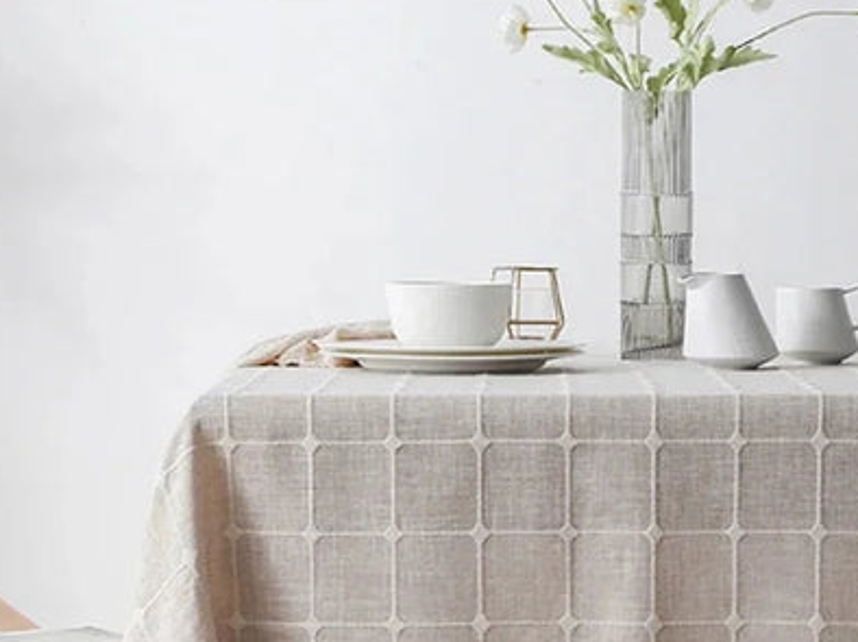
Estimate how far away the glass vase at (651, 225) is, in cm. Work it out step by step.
Opposite edges: (656, 97), (656, 354)
Real size ≈ 25.9 cm
Apparent size = 354 − 97 = 257 px
Focal length ≈ 2050 px
Depth = focal length × real size ÷ apparent size = 2050 × 25.9 ÷ 257 = 206.6 cm
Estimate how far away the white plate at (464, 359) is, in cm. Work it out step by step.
Opposite edges: (322, 351), (577, 354)
Real size ≈ 22.2 cm
Apparent size = √((577 − 322)² + (354 − 351)²) = 255 px
Depth = focal length × real size ÷ apparent size = 2050 × 22.2 ÷ 255 = 178.5 cm
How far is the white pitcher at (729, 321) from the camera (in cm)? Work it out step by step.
Opposite edges: (729, 272), (729, 369)
Real size ≈ 8.8 cm
Apparent size = 369 − 272 = 97 px
Depth = focal length × real size ÷ apparent size = 2050 × 8.8 ÷ 97 = 186.0 cm
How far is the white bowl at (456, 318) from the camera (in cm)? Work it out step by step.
Opposite edges: (388, 315), (510, 314)
Real size ≈ 11.0 cm
Apparent size = √((510 − 388)² + (315 − 314)²) = 122 px
Depth = focal length × real size ÷ apparent size = 2050 × 11.0 ÷ 122 = 184.8 cm
